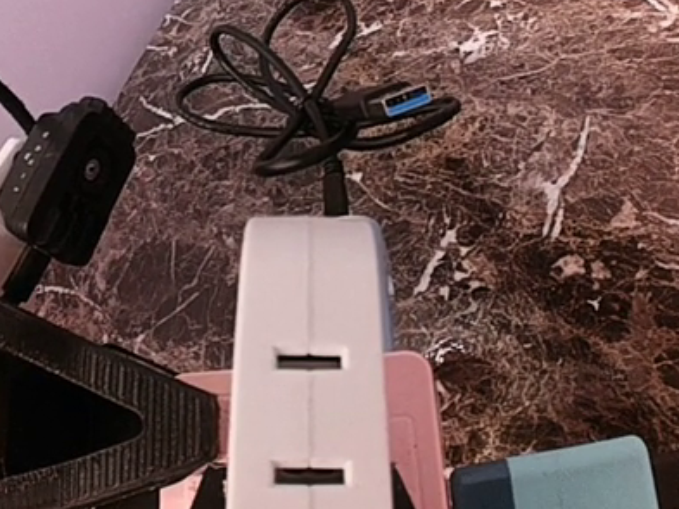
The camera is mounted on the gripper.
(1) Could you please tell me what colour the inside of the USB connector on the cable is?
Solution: The inside of the USB connector is blue.
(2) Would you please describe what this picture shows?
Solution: The picture shows a white device with two slots in front of a coiled black USB cable on a dark reddish-brown marbled surface, with a pink object, a light blue and dark object, and black gripper parts also in view.
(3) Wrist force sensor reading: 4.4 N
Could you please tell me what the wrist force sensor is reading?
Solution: The wrist force sensor is reading 4.4 N.
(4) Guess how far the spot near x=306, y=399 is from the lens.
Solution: 7.0 centimeters
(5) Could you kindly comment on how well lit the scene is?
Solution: The scene is lit well enough to make out the main objects clearly.
